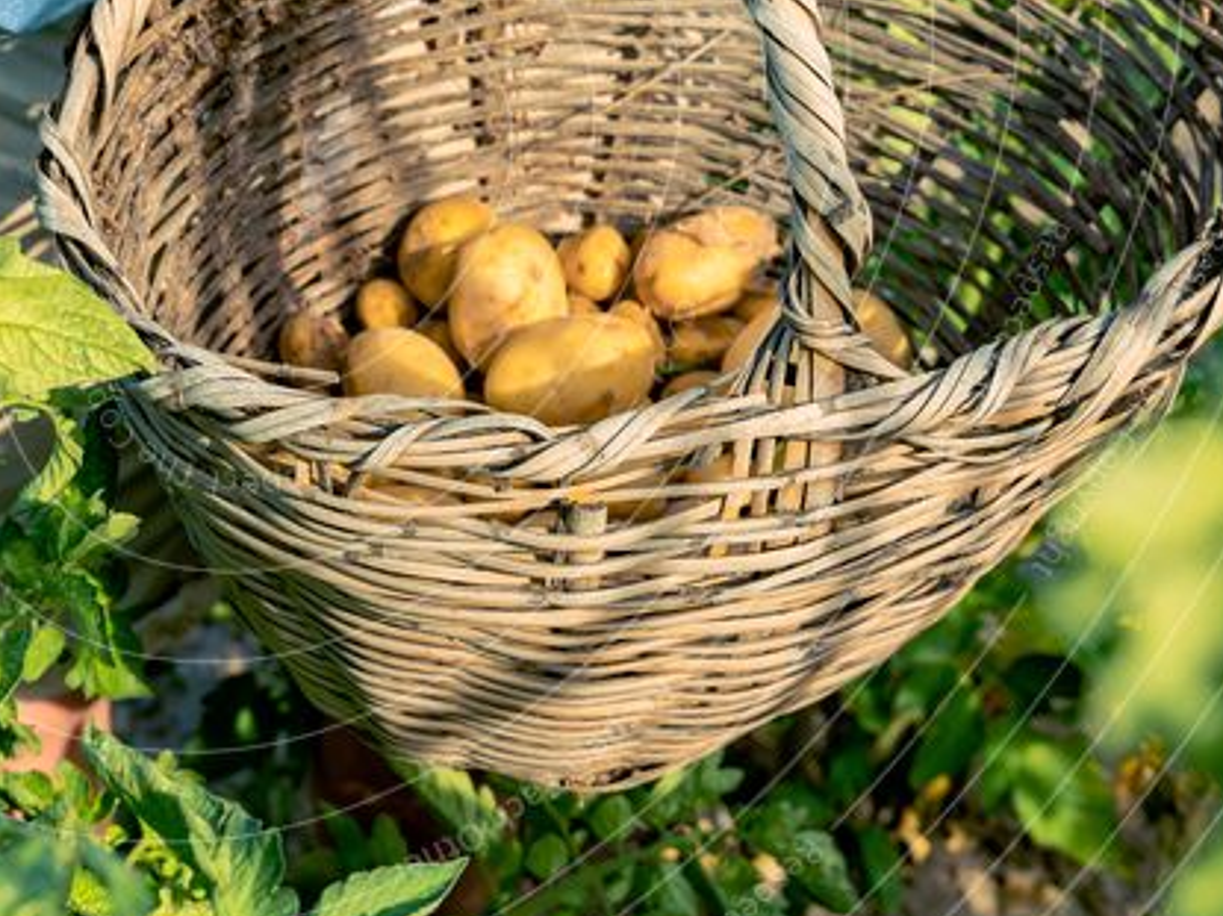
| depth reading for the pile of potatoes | 139 centimetres |
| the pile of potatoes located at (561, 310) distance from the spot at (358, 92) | 15 centimetres |
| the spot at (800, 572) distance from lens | 115 centimetres |
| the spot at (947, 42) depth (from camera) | 145 centimetres |
